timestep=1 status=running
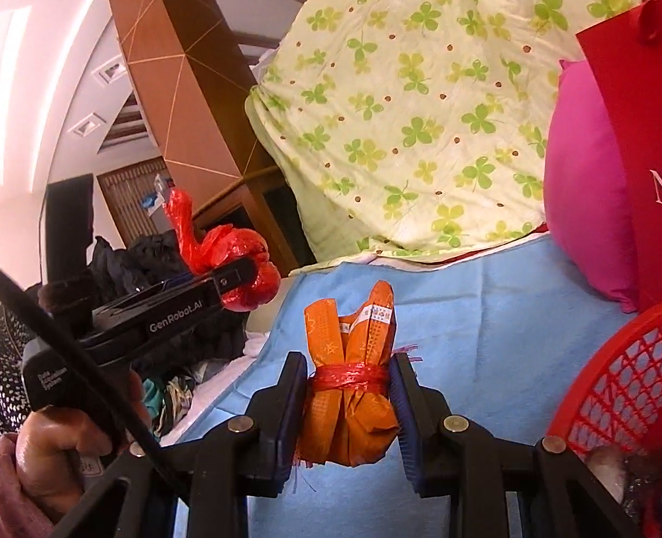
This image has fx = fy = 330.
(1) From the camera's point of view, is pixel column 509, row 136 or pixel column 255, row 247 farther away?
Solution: pixel column 509, row 136
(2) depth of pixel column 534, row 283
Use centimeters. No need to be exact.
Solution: 49 cm
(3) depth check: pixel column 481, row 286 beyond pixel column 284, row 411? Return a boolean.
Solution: true
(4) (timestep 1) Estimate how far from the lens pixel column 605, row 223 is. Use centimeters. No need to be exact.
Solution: 31 cm
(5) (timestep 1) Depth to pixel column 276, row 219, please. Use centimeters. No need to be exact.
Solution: 122 cm
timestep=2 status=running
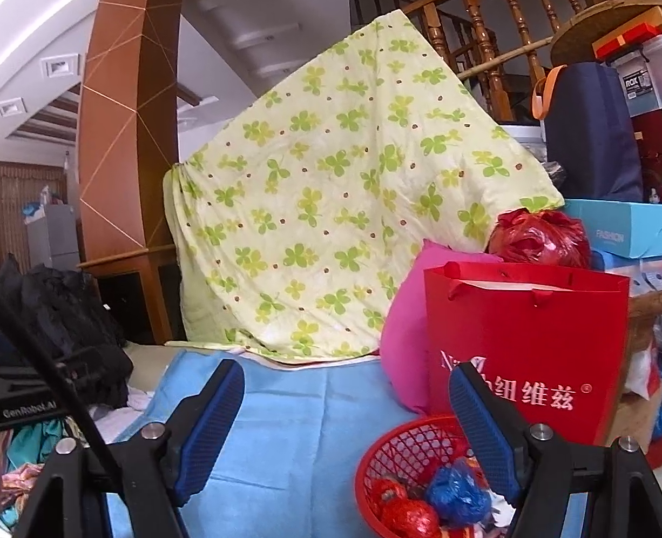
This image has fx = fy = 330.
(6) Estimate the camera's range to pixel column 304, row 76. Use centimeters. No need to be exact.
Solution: 128 cm
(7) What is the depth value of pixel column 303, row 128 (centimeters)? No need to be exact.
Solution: 129 cm
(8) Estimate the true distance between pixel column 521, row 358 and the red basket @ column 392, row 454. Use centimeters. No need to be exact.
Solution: 23 cm
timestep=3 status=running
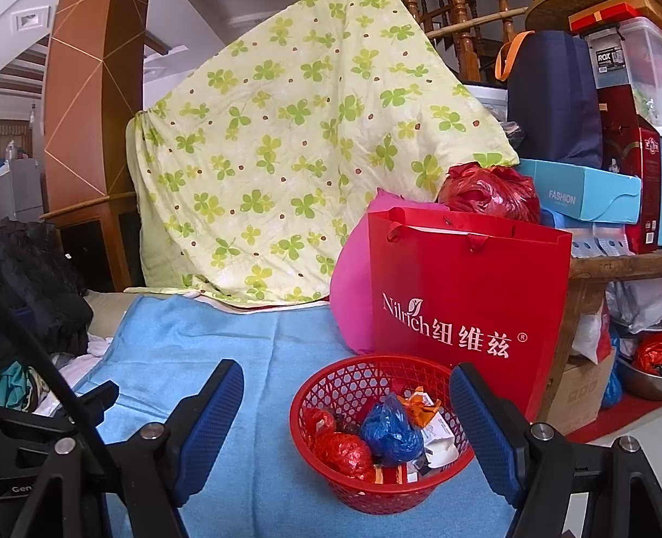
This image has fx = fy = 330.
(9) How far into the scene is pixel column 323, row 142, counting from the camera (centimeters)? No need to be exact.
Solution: 124 cm
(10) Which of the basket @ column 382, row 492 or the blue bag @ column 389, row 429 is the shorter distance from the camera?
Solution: the basket
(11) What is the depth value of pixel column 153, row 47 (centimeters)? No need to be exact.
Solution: 302 cm
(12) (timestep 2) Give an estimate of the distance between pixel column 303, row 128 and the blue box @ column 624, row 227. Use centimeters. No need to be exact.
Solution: 119 cm
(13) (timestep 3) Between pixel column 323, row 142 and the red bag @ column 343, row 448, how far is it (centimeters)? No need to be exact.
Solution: 113 cm
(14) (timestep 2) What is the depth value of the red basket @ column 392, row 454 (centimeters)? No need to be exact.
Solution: 41 cm
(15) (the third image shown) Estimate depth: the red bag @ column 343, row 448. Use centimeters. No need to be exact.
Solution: 35 cm
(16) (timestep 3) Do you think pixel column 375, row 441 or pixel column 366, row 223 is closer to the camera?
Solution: pixel column 375, row 441
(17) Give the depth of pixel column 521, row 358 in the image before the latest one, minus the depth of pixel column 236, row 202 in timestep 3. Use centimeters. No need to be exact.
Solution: -89 cm
